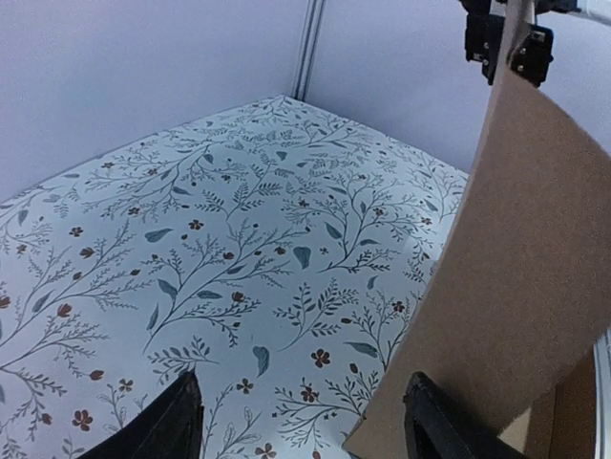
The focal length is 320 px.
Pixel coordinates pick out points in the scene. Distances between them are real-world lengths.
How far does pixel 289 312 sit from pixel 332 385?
3.13 inches

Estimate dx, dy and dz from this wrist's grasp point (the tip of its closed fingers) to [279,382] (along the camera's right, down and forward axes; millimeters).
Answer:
(-19, 70, 141)

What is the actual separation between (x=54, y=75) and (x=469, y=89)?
2.450ft

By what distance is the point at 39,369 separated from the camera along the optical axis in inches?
7.27

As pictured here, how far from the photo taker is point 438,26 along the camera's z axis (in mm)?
569

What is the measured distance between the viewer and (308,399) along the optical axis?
0.23m

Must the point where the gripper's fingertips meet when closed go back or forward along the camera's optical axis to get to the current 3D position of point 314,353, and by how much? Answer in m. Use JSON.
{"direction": "forward", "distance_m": 0.167}

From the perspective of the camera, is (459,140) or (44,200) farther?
(459,140)

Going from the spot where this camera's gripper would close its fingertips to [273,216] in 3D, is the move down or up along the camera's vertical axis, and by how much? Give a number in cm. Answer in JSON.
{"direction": "up", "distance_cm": 6.2}

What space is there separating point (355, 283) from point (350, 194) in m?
0.17

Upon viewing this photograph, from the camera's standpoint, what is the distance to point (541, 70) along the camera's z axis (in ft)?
0.86

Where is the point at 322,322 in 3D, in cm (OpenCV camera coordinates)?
(1.8, 8.9, 28.6)

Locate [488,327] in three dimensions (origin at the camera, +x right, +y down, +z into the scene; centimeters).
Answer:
(4.3, 2.4, 6.5)

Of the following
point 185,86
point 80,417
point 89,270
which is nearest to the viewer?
point 80,417

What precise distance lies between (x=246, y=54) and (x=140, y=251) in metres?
0.48

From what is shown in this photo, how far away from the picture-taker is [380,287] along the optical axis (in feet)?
1.09

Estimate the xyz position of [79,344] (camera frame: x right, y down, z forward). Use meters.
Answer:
(-0.185, 0.100, 0.214)

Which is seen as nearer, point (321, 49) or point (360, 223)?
point (360, 223)

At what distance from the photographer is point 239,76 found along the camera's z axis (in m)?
0.62

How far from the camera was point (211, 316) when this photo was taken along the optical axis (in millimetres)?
269

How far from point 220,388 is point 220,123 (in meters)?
0.48

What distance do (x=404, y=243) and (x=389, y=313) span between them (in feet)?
0.39

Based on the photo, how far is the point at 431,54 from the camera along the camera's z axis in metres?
0.61

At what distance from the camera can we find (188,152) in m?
0.47

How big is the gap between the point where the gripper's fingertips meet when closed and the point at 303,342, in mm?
180

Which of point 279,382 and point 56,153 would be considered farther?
point 56,153

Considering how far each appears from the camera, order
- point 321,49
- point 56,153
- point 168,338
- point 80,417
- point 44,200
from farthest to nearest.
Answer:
point 321,49 > point 56,153 > point 44,200 > point 168,338 > point 80,417
